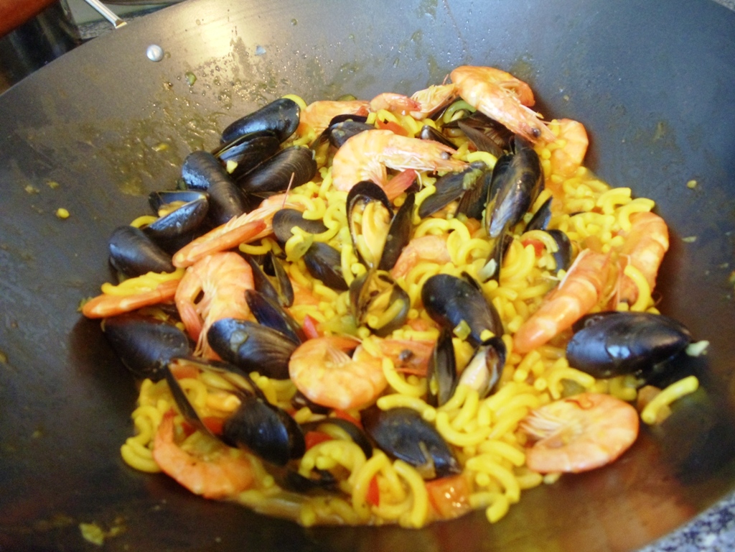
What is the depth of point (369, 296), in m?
0.510
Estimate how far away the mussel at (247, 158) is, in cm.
58.5
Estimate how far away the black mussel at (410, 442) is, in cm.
44.5
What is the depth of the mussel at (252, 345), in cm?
46.5
